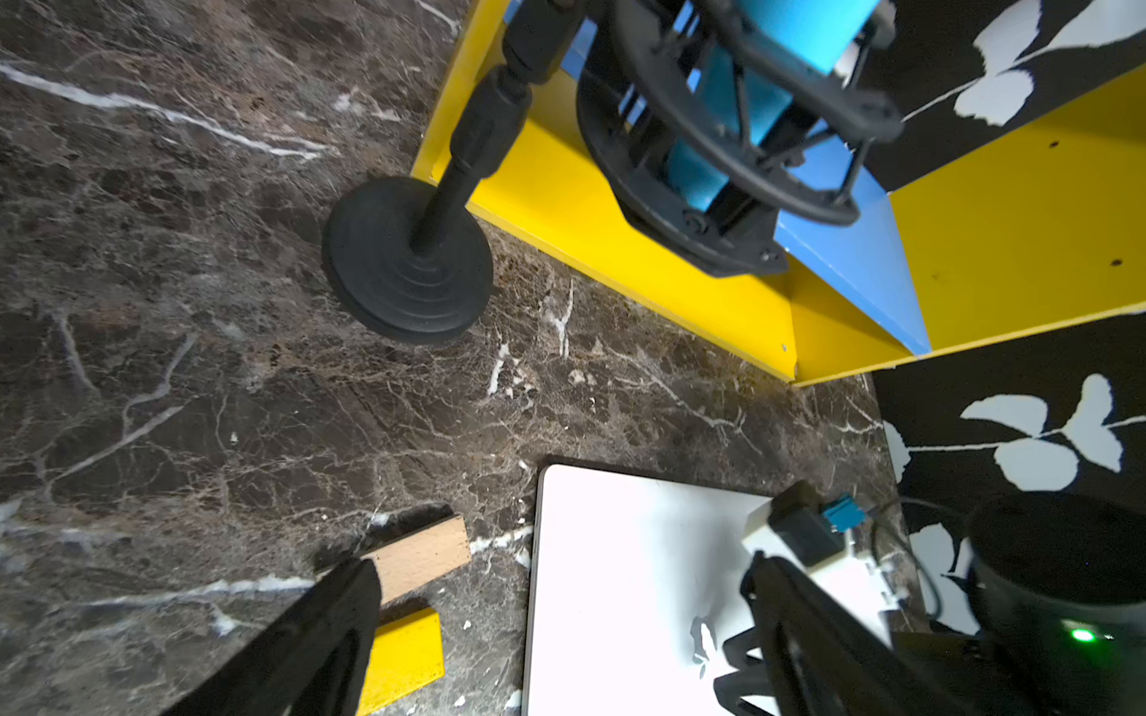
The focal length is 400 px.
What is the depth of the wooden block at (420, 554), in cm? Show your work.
Real span ≈ 2.5 cm
Edge pixels: (411, 534), (432, 579)
Span in the image = √((432 − 411)² + (579 − 534)²) = 50 px
Distance from the camera = focal length × real span / span in the image = 400 × 2.5 / 50 = 20.0 cm
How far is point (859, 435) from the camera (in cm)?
59.1
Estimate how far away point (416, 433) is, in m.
0.244
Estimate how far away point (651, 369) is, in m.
0.378
